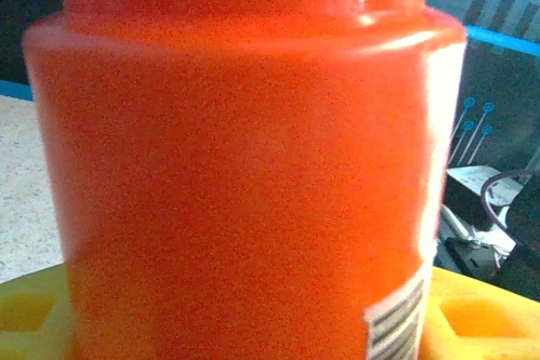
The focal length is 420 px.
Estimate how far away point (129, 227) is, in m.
0.051
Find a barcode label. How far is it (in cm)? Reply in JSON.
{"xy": [395, 319], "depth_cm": 5.6}
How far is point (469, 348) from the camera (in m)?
0.057
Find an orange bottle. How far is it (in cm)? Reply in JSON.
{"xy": [244, 68], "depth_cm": 4.4}
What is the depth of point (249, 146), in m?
0.046
